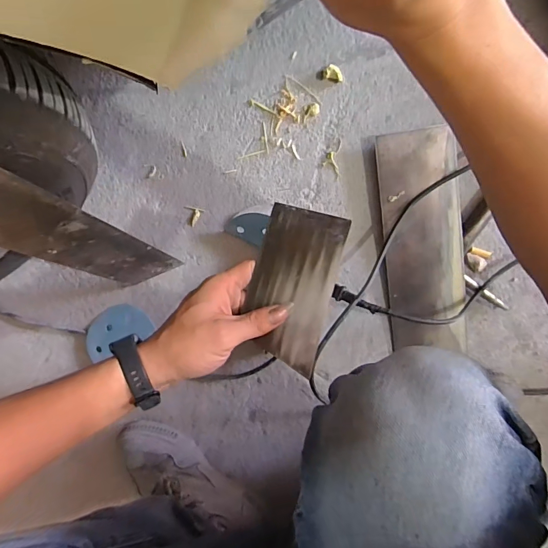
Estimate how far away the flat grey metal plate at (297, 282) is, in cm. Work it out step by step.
Endpoints: (312, 210), (272, 356)
Real size ≈ 13.6 cm
Size in pixels = √((312 − 272)² + (356 − 210)²) = 151 px
Focal length ≈ 410 px
Depth = focal length × real size / size in pixels = 410 × 13.6 / 151 = 36.9 cm
